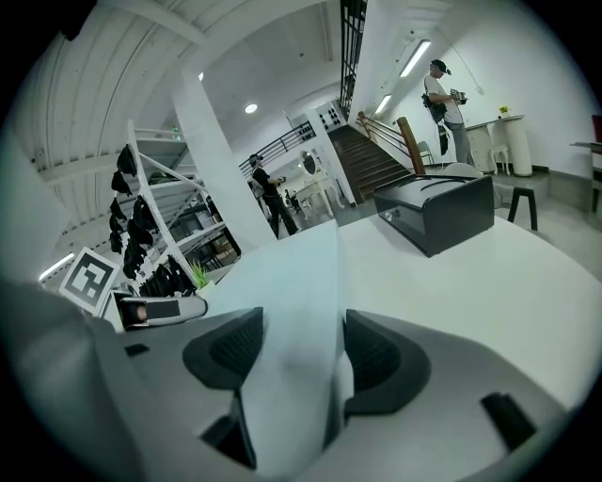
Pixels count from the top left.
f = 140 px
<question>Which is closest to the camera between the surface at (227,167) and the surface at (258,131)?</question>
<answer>The surface at (227,167).</answer>
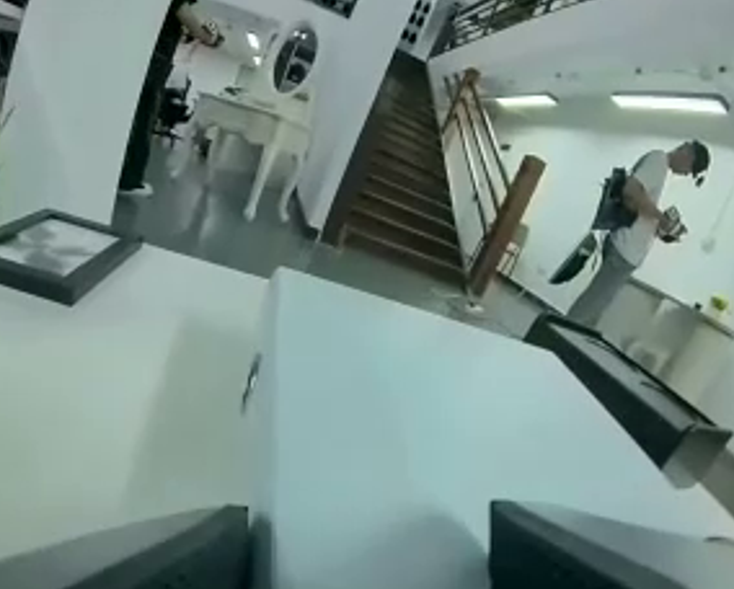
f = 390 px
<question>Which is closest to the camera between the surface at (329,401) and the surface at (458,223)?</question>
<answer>The surface at (329,401).</answer>
